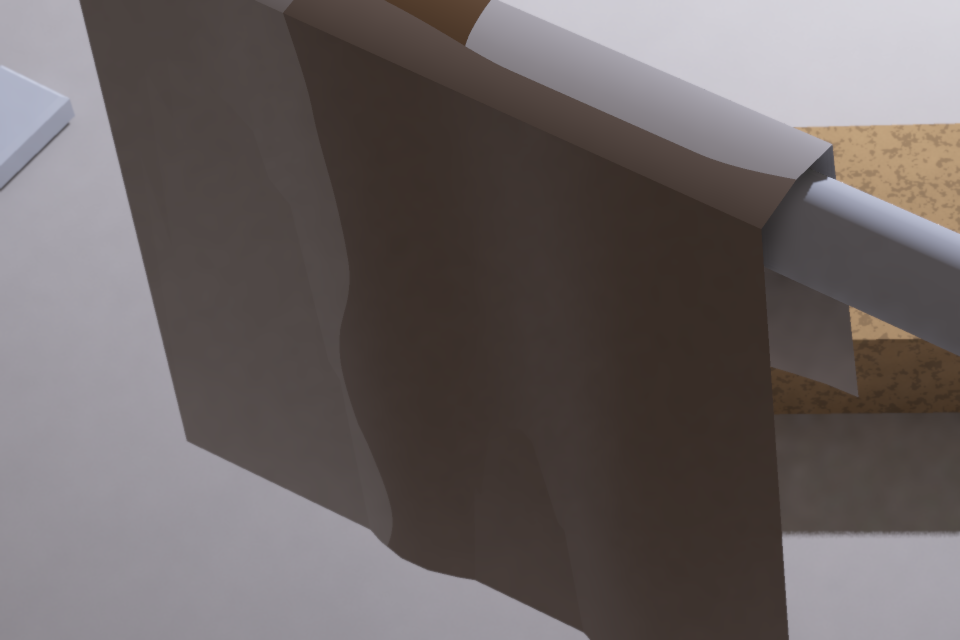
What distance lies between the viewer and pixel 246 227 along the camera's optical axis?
72.7 cm

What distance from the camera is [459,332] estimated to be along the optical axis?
2.295ft

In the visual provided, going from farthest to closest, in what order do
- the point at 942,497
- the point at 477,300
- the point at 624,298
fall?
the point at 942,497 → the point at 477,300 → the point at 624,298

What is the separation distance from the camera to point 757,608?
70.4 centimetres

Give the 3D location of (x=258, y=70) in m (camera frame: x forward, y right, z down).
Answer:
(0.676, -0.050, -0.056)

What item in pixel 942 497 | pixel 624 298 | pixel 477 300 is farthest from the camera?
pixel 942 497

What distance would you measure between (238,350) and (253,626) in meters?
0.102

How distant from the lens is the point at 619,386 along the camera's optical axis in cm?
66.7

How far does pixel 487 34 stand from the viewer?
63.8 cm

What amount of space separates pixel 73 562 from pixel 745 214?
0.321 meters

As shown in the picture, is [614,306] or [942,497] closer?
[614,306]

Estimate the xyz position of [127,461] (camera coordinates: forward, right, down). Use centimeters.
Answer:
(87.9, -10.3, 4.1)

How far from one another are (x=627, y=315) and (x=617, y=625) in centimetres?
12.1

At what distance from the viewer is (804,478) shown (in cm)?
84.5

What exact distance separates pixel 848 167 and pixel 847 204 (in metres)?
0.277

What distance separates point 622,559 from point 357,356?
0.081m

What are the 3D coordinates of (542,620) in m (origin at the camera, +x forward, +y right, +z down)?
(0.825, 0.017, 0.082)

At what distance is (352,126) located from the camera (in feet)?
2.182

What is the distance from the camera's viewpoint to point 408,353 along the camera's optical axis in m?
0.716

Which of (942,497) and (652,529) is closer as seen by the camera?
(652,529)

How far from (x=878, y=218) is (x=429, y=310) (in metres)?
0.139

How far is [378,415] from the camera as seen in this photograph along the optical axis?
74.3cm
